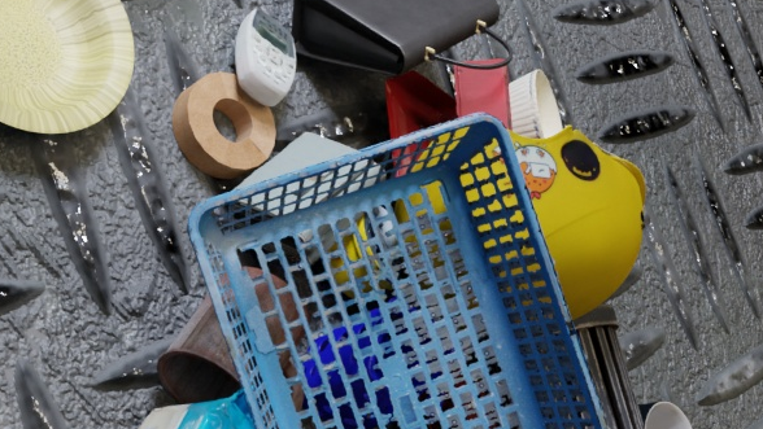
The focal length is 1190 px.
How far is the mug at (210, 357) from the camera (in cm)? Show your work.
Endpoints: (157, 369), (295, 369)
Actual size ≈ 11.5 cm
Apparent size = 295 − 157 = 138 px
Distance from the camera = focal length × actual size ÷ apparent size = 1190 × 11.5 ÷ 138 = 99.2 cm
